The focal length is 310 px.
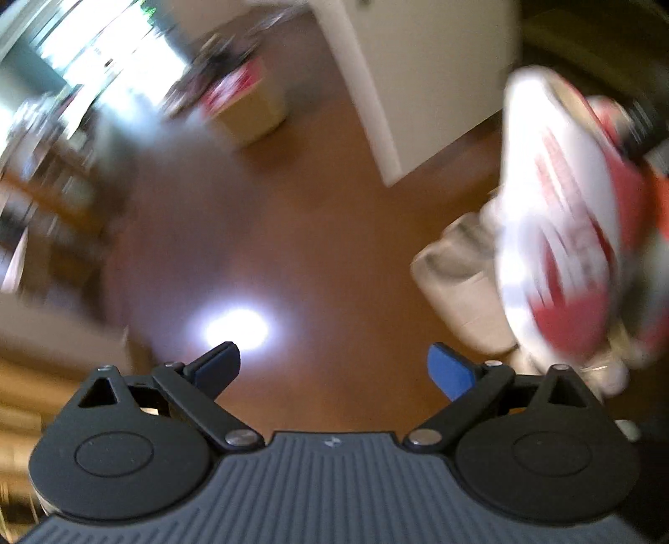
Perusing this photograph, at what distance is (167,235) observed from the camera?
3.283 feet

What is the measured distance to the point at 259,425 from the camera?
2.085 feet

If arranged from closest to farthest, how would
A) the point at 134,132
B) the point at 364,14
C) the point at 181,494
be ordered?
the point at 181,494
the point at 364,14
the point at 134,132

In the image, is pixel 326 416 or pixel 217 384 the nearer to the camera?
pixel 217 384

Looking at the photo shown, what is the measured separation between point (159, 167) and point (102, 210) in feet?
1.590

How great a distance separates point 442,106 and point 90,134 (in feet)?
11.206

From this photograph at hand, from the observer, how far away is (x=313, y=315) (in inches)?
27.46

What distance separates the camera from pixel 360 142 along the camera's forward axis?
85.6 cm

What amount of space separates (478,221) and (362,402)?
46.7 cm

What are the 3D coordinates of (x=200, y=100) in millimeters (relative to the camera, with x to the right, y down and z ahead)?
(-729, -930, 1381)

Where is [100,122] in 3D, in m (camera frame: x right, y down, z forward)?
(-2.425, -1.553, 2.246)

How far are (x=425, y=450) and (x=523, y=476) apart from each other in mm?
22

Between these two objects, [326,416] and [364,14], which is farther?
[326,416]

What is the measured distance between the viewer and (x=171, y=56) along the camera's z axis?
218.1 cm

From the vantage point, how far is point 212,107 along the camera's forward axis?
902 millimetres

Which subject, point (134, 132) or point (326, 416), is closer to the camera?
point (326, 416)

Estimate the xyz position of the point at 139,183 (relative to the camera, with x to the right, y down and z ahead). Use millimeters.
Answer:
(-957, -438, 1255)

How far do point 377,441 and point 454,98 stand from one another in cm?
61.0

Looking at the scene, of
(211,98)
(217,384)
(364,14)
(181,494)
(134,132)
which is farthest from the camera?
(134,132)

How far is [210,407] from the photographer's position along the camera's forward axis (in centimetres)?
7.2

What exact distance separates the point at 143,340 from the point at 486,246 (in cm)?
100.7

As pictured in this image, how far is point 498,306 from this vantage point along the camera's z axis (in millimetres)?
506

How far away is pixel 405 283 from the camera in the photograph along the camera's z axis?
657mm
